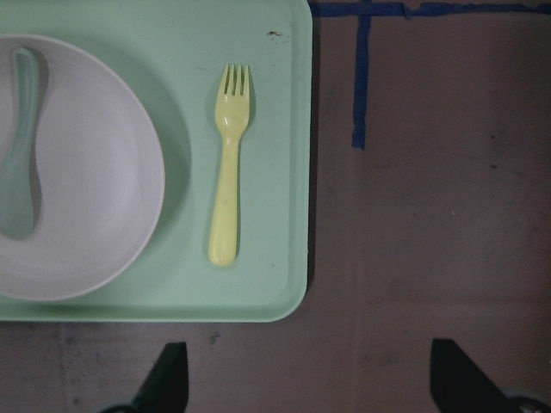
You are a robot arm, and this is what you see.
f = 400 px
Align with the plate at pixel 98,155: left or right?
Left
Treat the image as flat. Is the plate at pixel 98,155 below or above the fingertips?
Above
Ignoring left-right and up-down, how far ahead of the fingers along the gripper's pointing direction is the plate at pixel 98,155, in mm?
159 mm
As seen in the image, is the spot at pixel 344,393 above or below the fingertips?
Below
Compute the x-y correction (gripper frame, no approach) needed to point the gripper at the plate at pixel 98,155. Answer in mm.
Left by 153 mm and up by 83 mm
